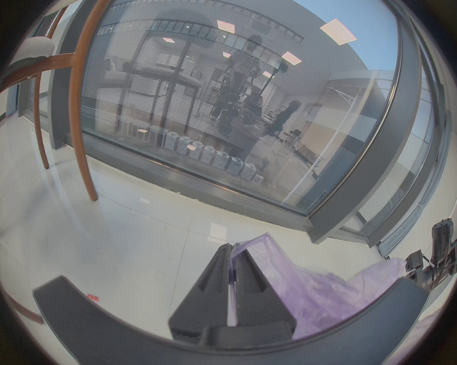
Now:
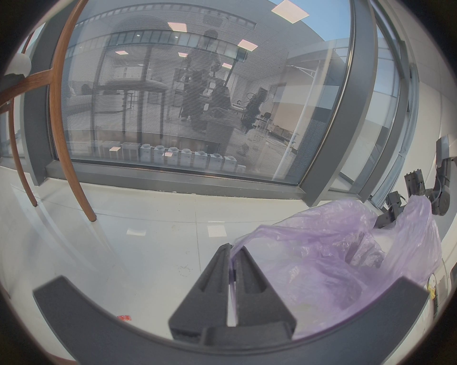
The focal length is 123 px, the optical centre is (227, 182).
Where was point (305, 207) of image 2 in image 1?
[309, 241]
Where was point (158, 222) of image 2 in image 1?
[152, 219]
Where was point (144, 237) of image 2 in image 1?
[135, 230]
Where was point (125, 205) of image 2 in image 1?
[127, 193]
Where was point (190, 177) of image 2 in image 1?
[197, 182]
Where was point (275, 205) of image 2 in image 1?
[276, 232]
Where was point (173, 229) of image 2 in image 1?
[164, 230]
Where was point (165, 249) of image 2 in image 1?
[150, 247]
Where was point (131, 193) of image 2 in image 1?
[136, 182]
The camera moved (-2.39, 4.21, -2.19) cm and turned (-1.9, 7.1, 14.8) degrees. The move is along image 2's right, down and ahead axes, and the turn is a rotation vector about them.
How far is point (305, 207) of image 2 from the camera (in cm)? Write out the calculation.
Same point in image 1: (309, 241)
Lens distortion: too large to triangulate
Depth by eye ≈ 64.2 cm
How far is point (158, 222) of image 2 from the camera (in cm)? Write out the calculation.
Same point in image 1: (152, 219)
Lens distortion: too large to triangulate
Depth by eye ≈ 32.8 cm
